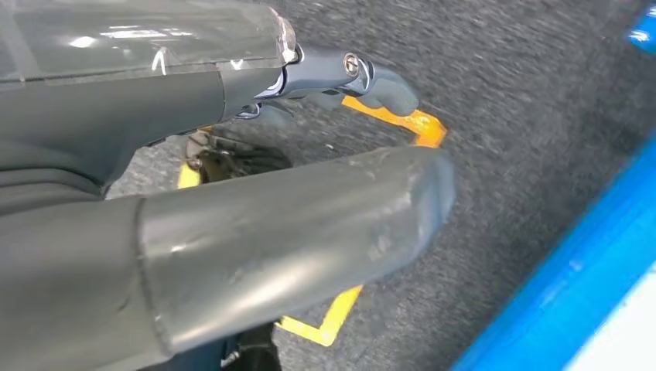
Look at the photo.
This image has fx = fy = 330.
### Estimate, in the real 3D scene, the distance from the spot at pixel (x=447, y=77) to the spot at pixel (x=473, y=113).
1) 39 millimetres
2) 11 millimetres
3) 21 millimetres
1

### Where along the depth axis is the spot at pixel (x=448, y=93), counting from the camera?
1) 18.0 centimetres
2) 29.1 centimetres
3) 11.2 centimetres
2

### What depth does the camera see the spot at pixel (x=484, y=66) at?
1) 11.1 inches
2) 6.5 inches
1

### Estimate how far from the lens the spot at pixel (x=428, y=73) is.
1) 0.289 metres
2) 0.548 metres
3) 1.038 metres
1

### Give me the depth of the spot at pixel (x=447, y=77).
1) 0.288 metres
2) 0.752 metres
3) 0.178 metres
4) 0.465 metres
1

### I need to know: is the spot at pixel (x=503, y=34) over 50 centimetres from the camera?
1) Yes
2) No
2

